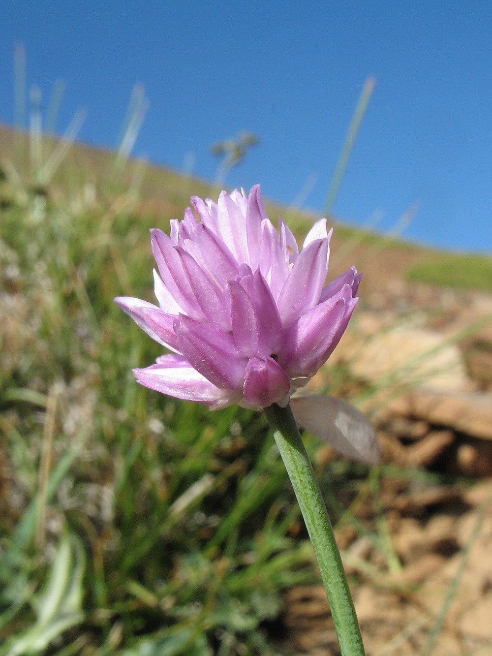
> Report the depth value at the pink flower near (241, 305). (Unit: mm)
Approximately 93 millimeters.
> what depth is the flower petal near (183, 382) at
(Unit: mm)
Approximately 99 millimeters.
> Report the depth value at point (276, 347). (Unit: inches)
About 3.8 inches from the camera.
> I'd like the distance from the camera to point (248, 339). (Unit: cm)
Point (248, 339) sits about 9.5 centimeters away.
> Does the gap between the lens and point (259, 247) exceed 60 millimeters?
yes
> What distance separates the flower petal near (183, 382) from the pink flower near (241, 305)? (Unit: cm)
1.3 centimeters
